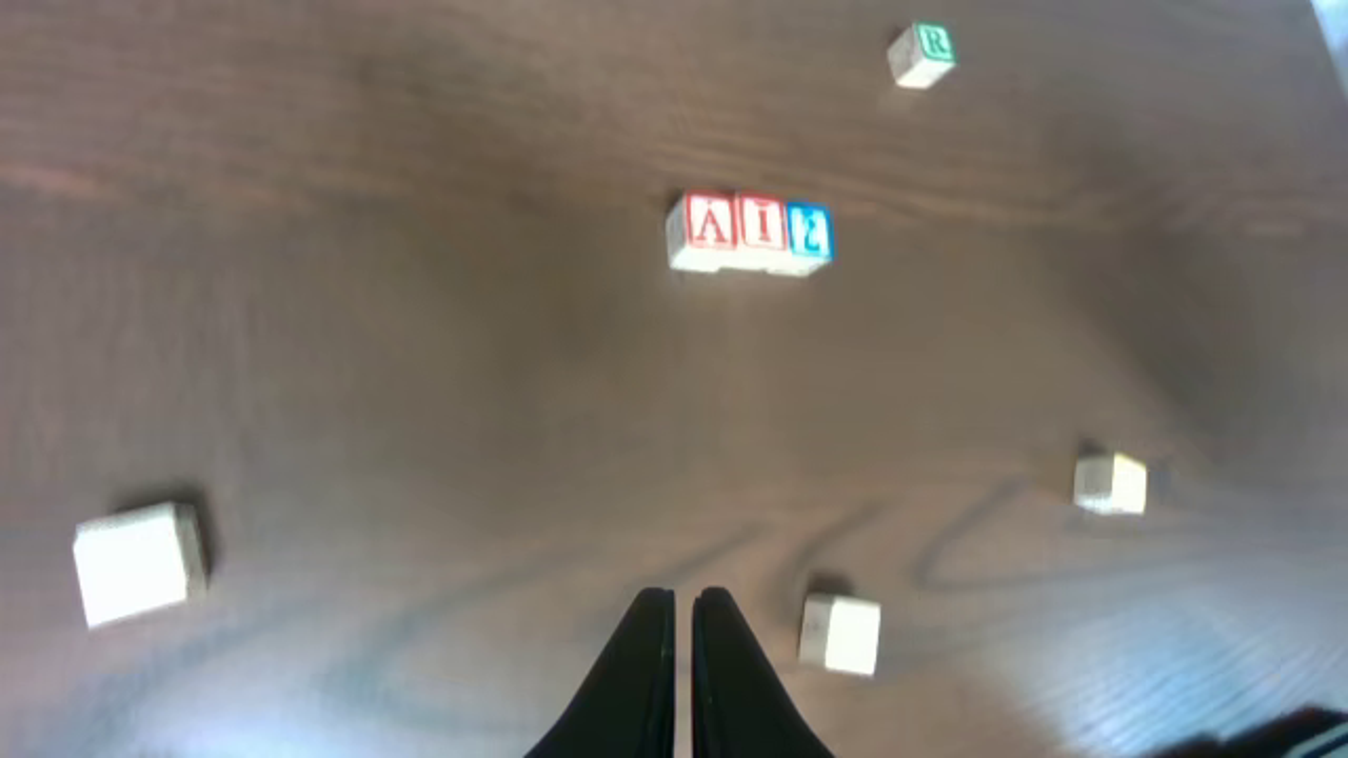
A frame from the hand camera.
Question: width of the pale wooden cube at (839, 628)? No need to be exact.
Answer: I'd put it at 0.04 m.

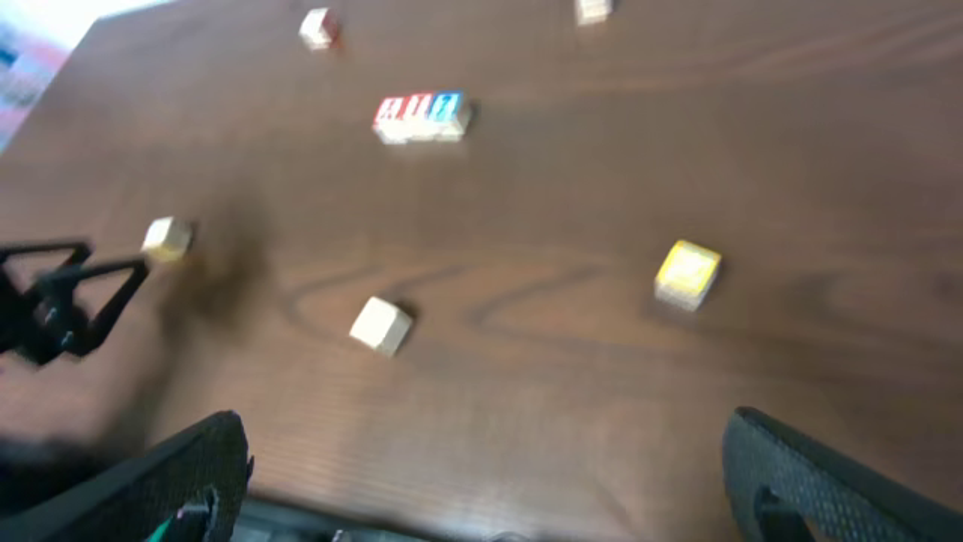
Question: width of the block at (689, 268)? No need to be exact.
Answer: I'd put it at 0.03 m.

